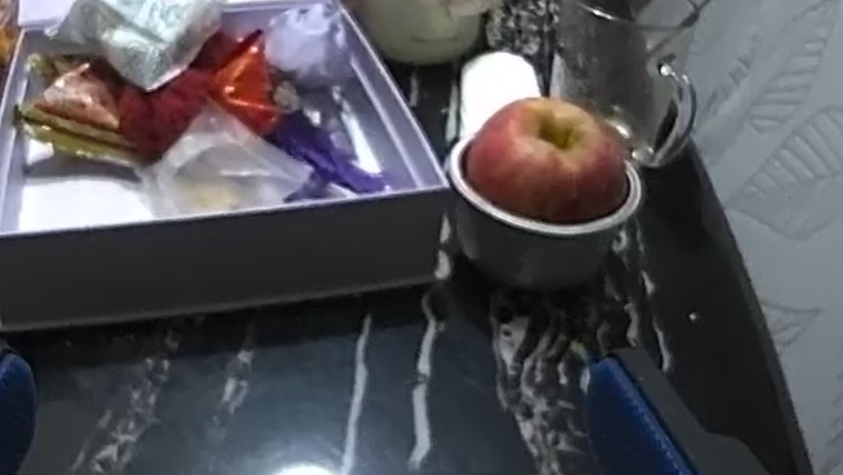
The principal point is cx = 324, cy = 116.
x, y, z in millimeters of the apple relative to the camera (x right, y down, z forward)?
[111, 14, 351]

